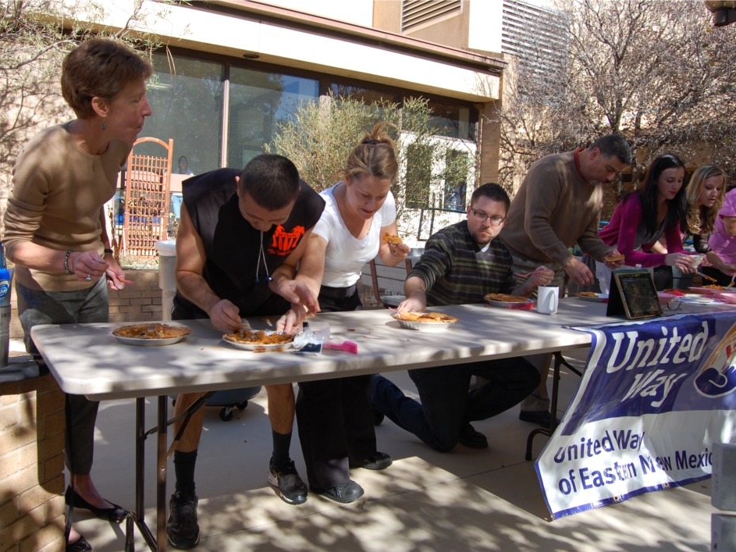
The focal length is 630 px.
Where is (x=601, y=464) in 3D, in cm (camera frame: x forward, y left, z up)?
(304, -112, -91)

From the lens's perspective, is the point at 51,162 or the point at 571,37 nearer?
the point at 51,162

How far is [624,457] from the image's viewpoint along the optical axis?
3142 millimetres

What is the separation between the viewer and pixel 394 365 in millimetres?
2192

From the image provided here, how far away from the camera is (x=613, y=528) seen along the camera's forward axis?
112 inches

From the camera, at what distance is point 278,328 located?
7.96ft

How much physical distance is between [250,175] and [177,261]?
53 cm

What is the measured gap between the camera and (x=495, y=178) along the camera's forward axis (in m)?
13.2

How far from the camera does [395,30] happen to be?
1475 centimetres

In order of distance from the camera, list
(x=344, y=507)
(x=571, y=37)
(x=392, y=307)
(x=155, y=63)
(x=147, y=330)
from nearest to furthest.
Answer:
1. (x=147, y=330)
2. (x=344, y=507)
3. (x=392, y=307)
4. (x=155, y=63)
5. (x=571, y=37)

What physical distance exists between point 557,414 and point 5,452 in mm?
3630

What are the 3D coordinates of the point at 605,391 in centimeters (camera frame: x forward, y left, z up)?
(292, -110, -54)

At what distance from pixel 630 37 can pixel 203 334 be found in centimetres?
1179

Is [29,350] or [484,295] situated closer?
[29,350]

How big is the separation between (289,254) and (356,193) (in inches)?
16.8

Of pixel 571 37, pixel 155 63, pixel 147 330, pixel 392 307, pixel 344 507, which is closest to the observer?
pixel 147 330

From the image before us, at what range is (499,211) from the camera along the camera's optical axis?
3.36 meters

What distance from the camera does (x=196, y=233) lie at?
2.52 metres

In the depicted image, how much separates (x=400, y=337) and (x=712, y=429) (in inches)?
81.3

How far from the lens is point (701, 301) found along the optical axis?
3952 mm

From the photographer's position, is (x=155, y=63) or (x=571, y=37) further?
(x=571, y=37)

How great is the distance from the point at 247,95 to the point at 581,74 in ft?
22.1

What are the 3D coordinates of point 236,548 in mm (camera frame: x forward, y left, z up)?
(2533, 533, -1106)
